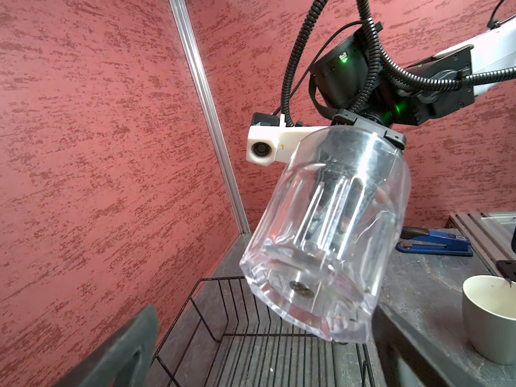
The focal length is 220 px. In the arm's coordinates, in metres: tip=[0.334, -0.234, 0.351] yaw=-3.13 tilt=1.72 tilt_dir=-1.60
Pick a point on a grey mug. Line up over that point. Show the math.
Grey mug: at (495, 319)
Where the gripper would land: below the image
Error right in the image: about 0.267 m
Error up in the image: about 0.161 m
Image right, in the arm's axes = (cos(yaw), sin(yaw)) = (cos(-3.13), sin(-3.13)) = (-1.000, -0.012)
Image up, in the arm's axes = (-sin(yaw), cos(yaw)) = (0.012, -1.000)
Move = error right * image right + error up * image up = 0.267 * (-1.000, -0.012) + 0.161 * (0.012, -1.000) = (-0.265, -0.164) m
Goal = tip + move = (0.334, -0.234) + (-0.265, -0.164) = (0.069, -0.398) m
Length of the move = sqrt((-0.265)^2 + (-0.164)^2) = 0.312 m
Already lined up (within 0.02 m)? 0.312 >= 0.02, so no
